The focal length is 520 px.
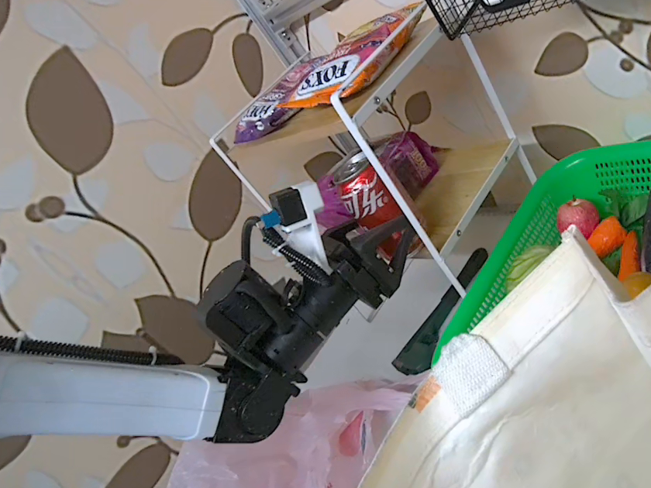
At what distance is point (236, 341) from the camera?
0.544m

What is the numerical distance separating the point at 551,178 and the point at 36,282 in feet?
2.255

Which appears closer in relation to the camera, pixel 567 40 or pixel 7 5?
pixel 567 40

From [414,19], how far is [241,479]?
52.0cm

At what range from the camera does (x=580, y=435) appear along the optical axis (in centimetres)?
29.8

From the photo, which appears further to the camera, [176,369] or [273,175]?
[273,175]

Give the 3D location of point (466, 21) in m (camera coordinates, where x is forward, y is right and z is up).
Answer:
(0.506, 0.143, 0.210)

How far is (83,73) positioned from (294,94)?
356 millimetres

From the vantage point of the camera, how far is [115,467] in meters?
0.837

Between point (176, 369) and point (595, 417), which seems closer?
point (595, 417)

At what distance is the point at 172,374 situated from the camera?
0.508 meters

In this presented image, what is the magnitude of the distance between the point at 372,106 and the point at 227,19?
507 millimetres

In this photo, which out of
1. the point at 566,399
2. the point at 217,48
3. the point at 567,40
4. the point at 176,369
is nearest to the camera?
the point at 566,399

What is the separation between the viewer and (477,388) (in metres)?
0.289

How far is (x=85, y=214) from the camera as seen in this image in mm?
825

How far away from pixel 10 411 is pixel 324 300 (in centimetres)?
25.8

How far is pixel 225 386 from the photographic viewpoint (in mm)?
531

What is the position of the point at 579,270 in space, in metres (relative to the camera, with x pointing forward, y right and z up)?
(0.263, 0.140, -0.014)

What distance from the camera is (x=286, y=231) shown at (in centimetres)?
55.1

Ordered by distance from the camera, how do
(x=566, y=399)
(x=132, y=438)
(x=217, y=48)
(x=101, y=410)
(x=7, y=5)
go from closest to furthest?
(x=566, y=399) → (x=101, y=410) → (x=7, y=5) → (x=132, y=438) → (x=217, y=48)

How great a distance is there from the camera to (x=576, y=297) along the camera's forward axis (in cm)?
26.7

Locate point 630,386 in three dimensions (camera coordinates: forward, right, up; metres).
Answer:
(0.289, 0.190, -0.085)

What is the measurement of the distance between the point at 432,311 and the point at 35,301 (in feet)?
1.722
